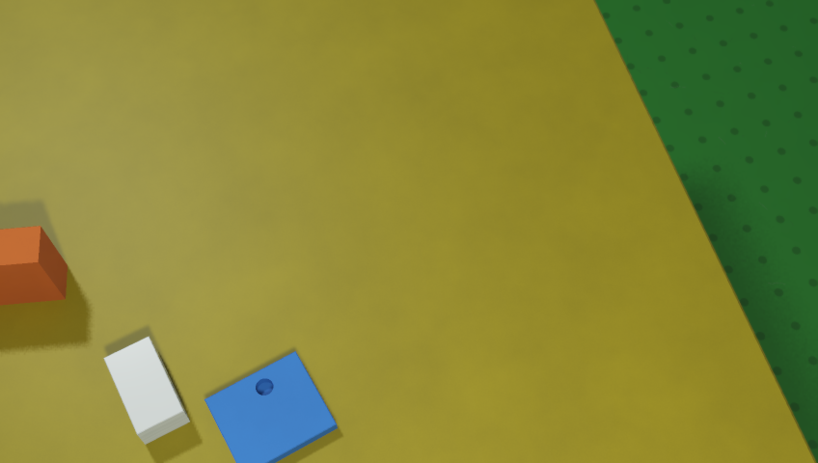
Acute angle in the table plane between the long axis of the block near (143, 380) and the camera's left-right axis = 61°
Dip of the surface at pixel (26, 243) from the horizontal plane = 0°
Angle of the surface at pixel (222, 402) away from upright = 90°
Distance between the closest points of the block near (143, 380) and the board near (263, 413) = 1.3 cm
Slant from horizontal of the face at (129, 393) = 0°
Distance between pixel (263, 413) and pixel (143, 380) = 7.2 cm
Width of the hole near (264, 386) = 1.1 cm
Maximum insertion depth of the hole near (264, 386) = 0.7 cm
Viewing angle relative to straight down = 28°
